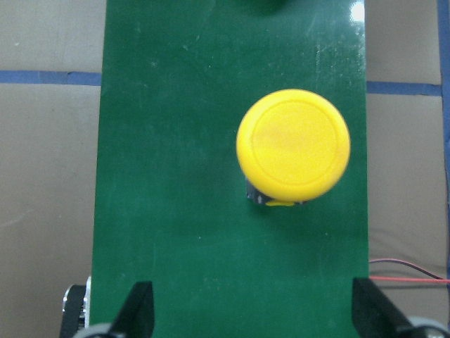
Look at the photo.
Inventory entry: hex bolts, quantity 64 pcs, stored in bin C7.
**Question:** Estimate the yellow button near <292, 144>'s real width, not how big it looks in the image. No need to be exact. Say it as you would aloud.
**Answer:** Five centimetres

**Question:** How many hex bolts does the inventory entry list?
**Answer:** The entry lists 64 pcs of hex bolts.

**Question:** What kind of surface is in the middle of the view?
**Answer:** A smooth, dark green board or mat

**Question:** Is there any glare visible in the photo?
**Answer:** Yes, a small bright reflection near the top right

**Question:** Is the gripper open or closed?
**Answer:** The gripper is open, with its two fingers far apart.

